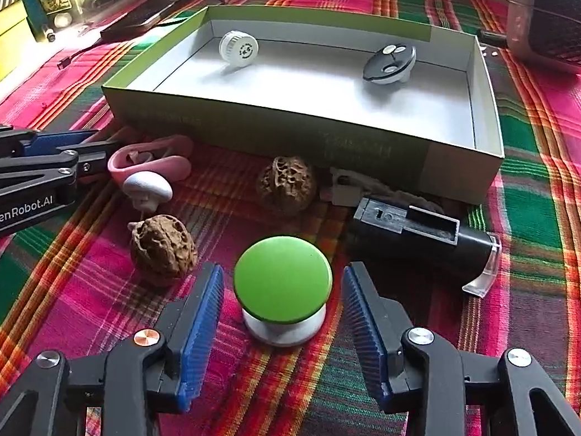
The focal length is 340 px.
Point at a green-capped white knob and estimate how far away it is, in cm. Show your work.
Position in the image: (282, 279)
Edge pixels: (234, 291), (331, 291)
Size in pixels = 331 − 234 = 97 px
True size ≈ 3.1 cm
Depth = focal length × true size / size in pixels = 340 × 3.1 / 97 = 10.9 cm
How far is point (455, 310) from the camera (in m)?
0.12
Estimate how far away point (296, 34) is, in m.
0.28
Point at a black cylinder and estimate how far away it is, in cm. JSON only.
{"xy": [421, 232], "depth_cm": 12.8}
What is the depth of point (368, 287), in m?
0.10
